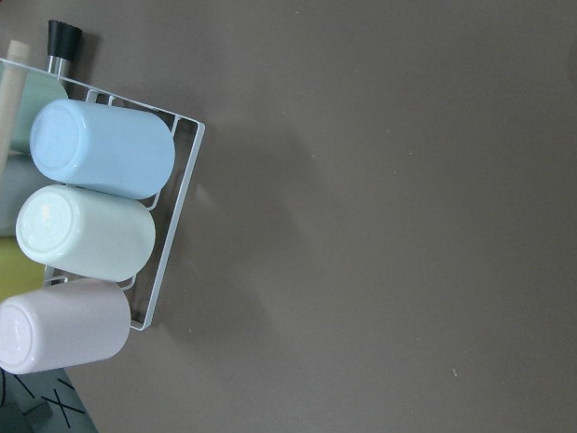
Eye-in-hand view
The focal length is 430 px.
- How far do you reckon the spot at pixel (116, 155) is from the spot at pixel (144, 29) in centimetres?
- around 20.1 cm
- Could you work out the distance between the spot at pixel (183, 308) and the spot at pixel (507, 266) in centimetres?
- around 31.5 cm
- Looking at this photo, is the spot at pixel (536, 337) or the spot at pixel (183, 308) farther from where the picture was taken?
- the spot at pixel (183, 308)
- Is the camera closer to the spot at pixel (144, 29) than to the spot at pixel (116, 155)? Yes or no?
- no
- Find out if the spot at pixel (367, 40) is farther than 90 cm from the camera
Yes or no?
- no
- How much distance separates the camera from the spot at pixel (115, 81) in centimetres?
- around 45.5 cm
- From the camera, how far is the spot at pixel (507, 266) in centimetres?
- around 38.3 cm
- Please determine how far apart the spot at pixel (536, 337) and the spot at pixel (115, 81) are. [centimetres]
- around 47.7 cm
